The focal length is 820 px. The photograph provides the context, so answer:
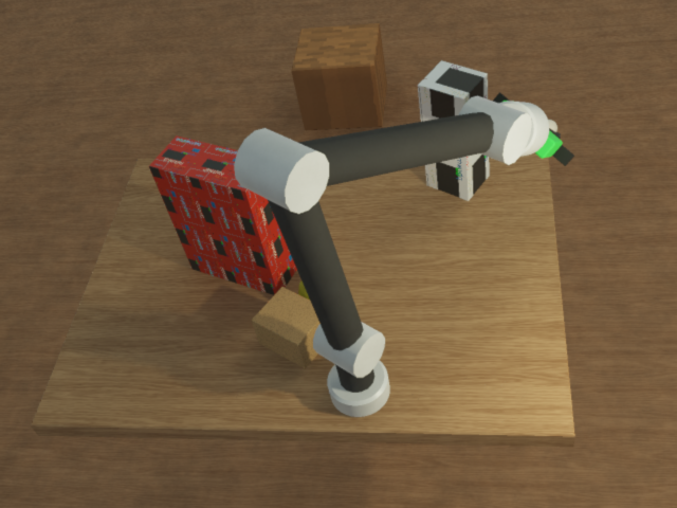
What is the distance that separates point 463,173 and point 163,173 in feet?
1.476

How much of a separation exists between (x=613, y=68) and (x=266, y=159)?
215.5 cm

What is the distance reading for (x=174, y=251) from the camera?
131.3 centimetres

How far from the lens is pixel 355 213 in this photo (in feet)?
4.297

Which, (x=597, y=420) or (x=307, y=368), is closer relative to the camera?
(x=307, y=368)

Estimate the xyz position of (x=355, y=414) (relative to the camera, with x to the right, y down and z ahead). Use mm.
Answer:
(22, 205, 1049)

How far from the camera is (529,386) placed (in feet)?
3.446

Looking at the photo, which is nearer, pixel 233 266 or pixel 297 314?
pixel 297 314

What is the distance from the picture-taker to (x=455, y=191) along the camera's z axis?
4.240ft

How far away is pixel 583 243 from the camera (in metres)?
2.140

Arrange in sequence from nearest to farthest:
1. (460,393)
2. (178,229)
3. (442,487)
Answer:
(460,393)
(178,229)
(442,487)

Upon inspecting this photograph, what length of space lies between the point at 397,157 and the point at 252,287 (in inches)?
18.67

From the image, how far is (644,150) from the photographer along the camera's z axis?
7.672ft

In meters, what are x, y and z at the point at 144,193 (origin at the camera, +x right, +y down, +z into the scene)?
(-0.336, -0.105, 1.421)

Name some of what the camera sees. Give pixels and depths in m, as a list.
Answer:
- box [221,217]: 1.130 m

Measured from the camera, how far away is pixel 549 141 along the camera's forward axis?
1.055 meters

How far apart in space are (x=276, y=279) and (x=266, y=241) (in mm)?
79

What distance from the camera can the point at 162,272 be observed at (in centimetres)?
128.5
